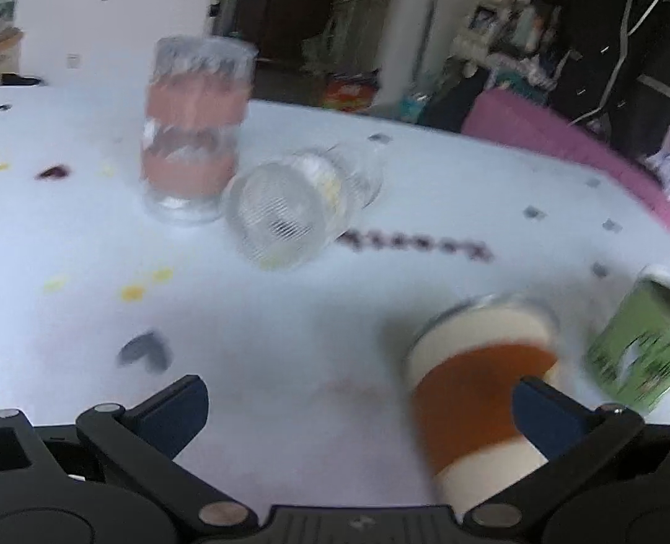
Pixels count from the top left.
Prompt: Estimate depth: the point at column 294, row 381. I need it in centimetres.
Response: about 23.8 cm

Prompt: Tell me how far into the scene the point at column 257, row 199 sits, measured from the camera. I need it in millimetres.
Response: about 294 mm

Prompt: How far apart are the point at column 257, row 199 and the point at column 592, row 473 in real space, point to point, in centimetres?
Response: about 26.0 cm

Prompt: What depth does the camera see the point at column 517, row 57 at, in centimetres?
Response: about 142.9 cm

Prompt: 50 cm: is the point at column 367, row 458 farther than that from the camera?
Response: no

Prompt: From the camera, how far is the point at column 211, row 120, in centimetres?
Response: about 29.4 cm

